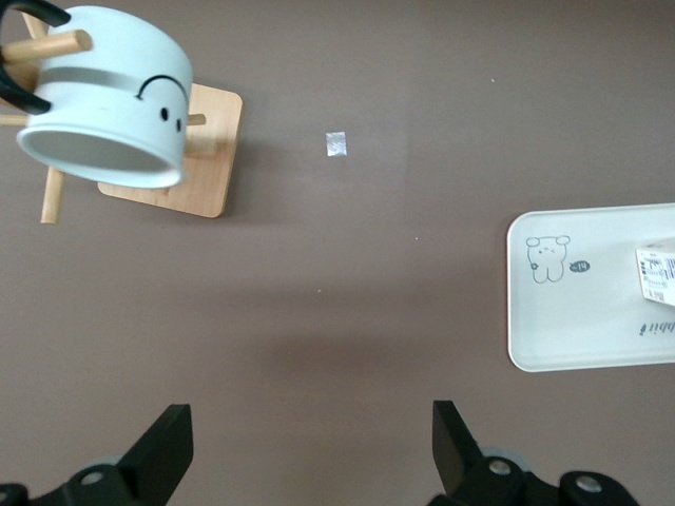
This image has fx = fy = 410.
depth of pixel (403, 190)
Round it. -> 0.53 metres
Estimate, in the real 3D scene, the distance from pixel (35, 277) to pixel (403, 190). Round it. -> 0.50 metres
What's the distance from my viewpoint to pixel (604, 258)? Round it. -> 0.54 metres
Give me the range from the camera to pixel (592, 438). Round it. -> 0.57 metres
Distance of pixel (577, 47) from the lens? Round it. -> 0.52 metres
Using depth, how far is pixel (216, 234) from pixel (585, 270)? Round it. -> 0.49 metres
